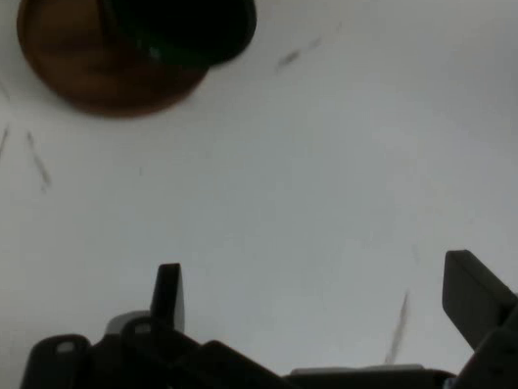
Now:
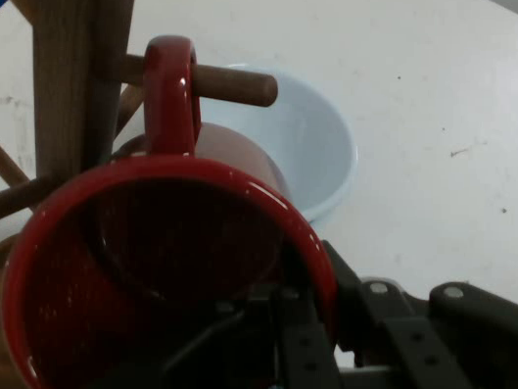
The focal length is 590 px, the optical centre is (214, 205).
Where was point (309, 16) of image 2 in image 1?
out of view
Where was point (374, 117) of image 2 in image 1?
out of view
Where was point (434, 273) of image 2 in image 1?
out of view
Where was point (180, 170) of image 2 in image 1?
out of view
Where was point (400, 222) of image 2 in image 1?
out of view
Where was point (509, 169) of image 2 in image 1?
out of view
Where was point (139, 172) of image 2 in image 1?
out of view
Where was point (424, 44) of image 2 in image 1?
out of view
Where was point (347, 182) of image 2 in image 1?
out of view
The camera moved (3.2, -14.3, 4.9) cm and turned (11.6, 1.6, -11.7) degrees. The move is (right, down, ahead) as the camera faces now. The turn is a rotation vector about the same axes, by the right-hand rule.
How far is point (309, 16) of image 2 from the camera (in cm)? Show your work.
Match in image 1: out of view, so can't triangulate
Depth ≈ 64.9 cm
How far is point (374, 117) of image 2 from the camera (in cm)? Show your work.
Match in image 1: out of view, so can't triangulate
Depth ≈ 59.4 cm
